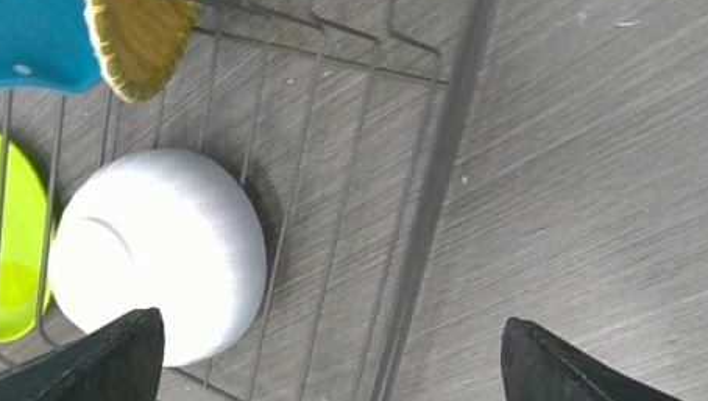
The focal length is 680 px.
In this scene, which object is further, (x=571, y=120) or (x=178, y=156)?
(x=178, y=156)

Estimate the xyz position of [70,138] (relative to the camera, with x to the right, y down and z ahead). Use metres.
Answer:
(-0.185, -0.040, 0.439)

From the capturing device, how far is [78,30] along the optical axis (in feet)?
1.04

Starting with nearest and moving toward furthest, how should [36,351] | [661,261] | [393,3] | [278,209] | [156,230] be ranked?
[661,261]
[156,230]
[393,3]
[278,209]
[36,351]

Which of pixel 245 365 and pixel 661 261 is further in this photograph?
pixel 245 365

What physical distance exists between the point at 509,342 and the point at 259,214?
0.828 feet

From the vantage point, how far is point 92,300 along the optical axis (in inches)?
12.38

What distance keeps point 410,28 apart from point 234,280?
5.87 inches

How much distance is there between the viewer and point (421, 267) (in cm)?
33.7

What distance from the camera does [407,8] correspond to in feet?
1.09

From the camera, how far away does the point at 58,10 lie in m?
0.31

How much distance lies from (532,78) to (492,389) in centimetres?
14.8

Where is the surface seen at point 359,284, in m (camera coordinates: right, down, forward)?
(0.003, 0.045, 0.354)

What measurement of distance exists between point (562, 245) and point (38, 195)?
0.33 m

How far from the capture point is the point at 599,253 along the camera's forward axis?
0.985 ft

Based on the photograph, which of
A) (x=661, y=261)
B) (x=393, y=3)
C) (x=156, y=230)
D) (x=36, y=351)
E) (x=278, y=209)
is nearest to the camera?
(x=661, y=261)

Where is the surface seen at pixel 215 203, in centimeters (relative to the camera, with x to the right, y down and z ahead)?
(-6.8, 0.2, 33.1)

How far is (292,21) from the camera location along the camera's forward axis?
0.36 metres

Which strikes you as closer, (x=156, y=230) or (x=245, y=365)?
(x=156, y=230)

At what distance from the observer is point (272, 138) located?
0.37m

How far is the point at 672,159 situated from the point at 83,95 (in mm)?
343

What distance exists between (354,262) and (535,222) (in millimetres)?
96

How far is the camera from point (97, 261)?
0.31 m
